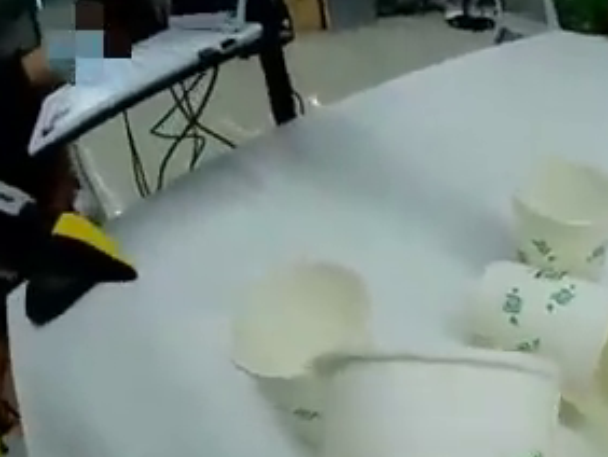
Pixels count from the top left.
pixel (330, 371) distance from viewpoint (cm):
9
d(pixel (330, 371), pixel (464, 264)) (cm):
26
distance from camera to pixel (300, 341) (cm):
19
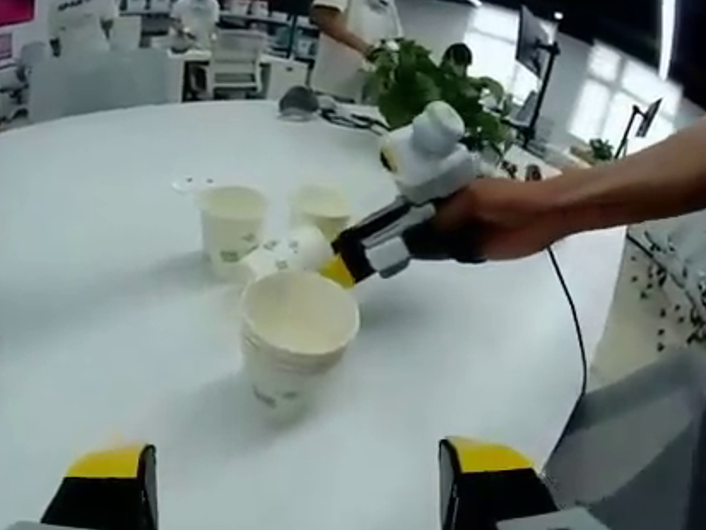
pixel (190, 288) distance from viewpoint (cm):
36
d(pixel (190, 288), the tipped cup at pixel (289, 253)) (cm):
12
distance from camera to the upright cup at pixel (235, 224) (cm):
33
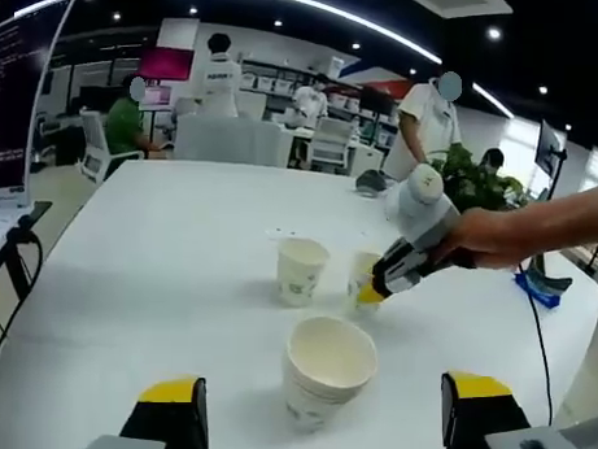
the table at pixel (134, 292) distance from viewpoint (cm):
35
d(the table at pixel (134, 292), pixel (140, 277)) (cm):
4
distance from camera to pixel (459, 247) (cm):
28
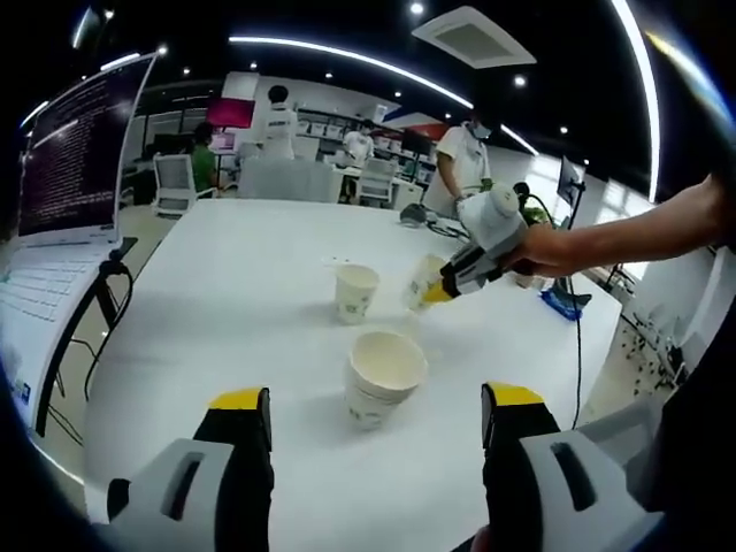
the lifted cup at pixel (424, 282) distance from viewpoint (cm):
37
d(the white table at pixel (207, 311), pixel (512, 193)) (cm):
49
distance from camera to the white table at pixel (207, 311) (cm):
35
